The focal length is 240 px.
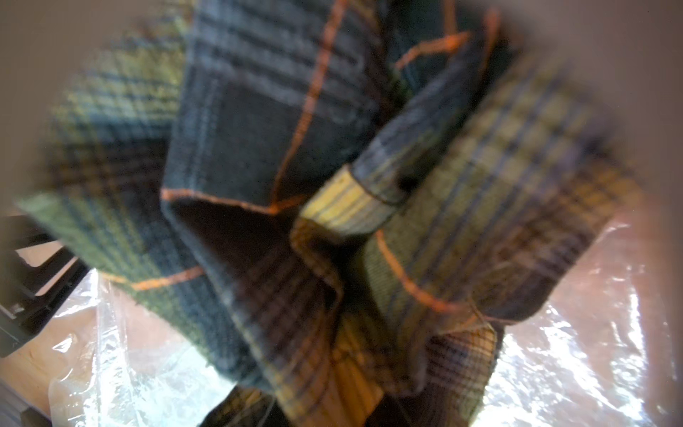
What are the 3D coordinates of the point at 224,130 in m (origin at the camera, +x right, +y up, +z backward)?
(-0.023, 0.015, -0.049)

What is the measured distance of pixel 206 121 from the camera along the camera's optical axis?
0.158 feet

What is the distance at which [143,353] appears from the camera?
0.817 ft

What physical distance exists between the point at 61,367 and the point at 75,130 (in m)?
0.466

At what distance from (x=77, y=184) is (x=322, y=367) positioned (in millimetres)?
67

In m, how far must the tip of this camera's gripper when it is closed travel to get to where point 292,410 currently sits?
0.041

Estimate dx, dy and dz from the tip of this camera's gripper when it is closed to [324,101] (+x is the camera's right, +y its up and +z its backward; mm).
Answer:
(-3, 73, 42)

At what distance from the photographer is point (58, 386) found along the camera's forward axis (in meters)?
0.331

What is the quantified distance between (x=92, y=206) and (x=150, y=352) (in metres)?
0.275

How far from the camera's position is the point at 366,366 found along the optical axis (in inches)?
2.66

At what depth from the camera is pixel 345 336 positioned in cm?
7.1

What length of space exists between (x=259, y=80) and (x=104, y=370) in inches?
15.78

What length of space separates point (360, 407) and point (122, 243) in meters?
0.066

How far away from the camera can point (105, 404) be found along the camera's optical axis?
0.291 m

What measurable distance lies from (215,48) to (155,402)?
13.59 inches

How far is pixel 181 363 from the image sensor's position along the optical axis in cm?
22.9

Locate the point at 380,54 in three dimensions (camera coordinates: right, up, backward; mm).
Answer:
(11, 34, -56)

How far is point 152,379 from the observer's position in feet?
0.820

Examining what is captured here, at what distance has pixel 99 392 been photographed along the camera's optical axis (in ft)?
0.960

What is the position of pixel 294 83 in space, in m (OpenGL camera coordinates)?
(-0.009, 0.025, -0.050)
